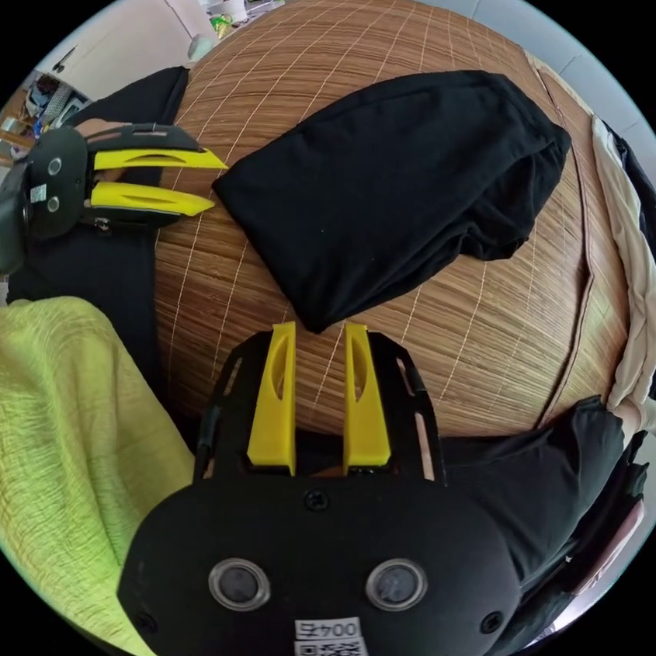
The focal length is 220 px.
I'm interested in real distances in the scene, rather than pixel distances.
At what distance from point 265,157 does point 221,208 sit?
0.074 m

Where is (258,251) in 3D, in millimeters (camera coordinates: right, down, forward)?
(-68, -75, 199)

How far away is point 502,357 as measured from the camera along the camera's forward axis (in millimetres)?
194

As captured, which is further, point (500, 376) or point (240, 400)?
point (500, 376)

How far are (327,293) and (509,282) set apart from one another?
0.203 m

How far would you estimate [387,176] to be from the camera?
17.9 cm

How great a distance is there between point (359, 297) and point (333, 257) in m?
0.043

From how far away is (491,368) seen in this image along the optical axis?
19.6 cm

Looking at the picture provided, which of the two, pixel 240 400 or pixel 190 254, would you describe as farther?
pixel 190 254

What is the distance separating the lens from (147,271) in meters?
0.208

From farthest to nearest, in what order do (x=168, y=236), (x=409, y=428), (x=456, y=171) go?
(x=168, y=236), (x=456, y=171), (x=409, y=428)

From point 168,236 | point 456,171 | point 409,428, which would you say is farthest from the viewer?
point 168,236

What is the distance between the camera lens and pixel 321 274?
0.190 metres

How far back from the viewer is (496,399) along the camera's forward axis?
198 mm

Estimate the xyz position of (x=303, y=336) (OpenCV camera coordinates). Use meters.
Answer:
(-0.024, 0.008, 0.210)

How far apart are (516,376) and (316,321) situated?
241 mm

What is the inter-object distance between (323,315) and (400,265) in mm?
81

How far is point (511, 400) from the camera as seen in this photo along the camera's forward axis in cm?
19.6

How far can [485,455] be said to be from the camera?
19.1 centimetres

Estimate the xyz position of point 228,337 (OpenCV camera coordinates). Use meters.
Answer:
(-0.106, 0.009, 0.217)

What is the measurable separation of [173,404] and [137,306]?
5.43 inches

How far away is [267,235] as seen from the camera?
7.59 inches
